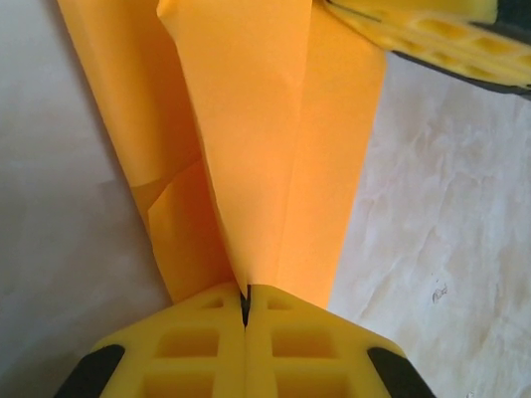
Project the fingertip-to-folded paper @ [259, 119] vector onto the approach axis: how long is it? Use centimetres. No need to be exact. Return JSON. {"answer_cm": 1}
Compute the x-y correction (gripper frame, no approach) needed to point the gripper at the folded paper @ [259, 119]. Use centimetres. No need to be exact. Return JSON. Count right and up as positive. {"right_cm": 0, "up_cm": 4}
